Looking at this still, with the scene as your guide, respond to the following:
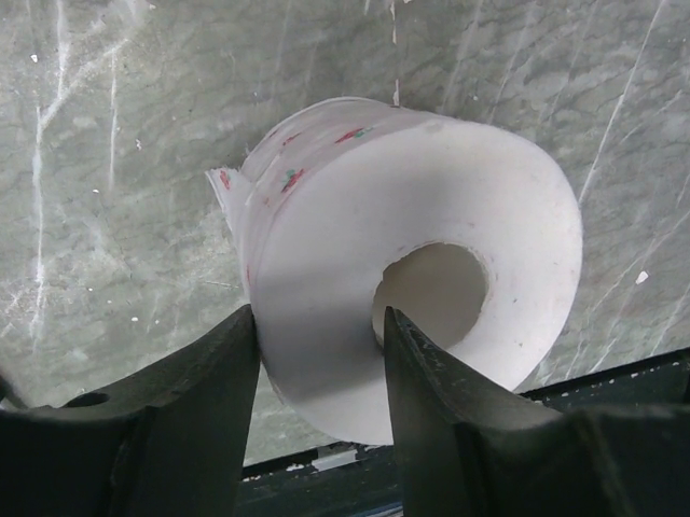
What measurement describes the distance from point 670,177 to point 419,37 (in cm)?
19.2

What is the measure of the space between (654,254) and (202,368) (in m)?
0.329

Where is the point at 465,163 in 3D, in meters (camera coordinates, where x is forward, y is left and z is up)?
(0.130, -0.033, 0.027)

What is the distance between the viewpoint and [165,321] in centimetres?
24.5

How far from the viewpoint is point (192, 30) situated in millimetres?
199

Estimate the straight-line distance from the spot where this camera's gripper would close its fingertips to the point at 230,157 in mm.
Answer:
110

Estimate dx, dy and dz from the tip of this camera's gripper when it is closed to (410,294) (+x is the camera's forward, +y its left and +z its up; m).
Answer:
(0.007, -0.029, 0.006)

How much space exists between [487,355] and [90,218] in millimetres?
185

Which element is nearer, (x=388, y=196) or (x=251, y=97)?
(x=388, y=196)

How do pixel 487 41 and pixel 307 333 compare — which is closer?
pixel 307 333

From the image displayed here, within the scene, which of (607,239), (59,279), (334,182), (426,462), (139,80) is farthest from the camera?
(607,239)

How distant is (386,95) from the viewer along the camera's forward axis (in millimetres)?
230

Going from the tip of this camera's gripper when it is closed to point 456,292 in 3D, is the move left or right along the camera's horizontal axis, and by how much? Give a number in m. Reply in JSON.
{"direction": "right", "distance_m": 0.043}

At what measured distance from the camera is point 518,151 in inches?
5.26

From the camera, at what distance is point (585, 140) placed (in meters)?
0.269

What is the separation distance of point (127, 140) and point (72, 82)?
0.031 m

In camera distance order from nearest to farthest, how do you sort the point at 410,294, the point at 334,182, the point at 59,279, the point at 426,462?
the point at 426,462
the point at 334,182
the point at 410,294
the point at 59,279

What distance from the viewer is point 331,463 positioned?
12.18 inches

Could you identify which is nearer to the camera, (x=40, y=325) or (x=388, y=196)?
(x=388, y=196)

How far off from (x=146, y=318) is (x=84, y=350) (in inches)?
1.41

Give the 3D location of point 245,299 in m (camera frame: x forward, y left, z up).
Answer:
(0.252, 0.054, -0.022)

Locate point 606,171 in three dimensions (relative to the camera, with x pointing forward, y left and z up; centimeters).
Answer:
(28.1, -15.8, 5.2)

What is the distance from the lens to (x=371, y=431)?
0.510ft

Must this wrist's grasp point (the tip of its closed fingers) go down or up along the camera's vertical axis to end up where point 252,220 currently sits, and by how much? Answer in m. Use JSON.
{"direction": "up", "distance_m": 0.032}

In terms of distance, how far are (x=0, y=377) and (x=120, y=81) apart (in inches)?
6.38

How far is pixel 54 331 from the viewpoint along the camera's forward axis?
23.1 cm

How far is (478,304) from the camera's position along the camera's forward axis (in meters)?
0.150
